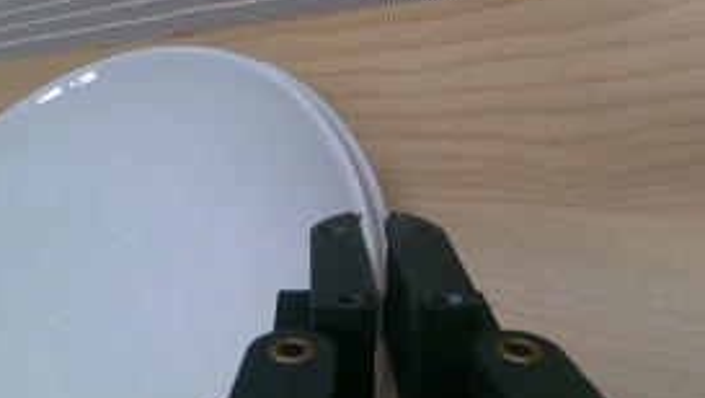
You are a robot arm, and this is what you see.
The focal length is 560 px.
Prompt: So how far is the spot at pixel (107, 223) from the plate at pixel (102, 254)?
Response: 10 millimeters.

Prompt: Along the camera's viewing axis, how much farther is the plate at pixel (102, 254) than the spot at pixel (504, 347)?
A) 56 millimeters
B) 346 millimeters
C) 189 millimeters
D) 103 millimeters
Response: D)

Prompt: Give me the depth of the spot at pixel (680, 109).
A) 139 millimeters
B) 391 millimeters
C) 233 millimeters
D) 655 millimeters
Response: A)

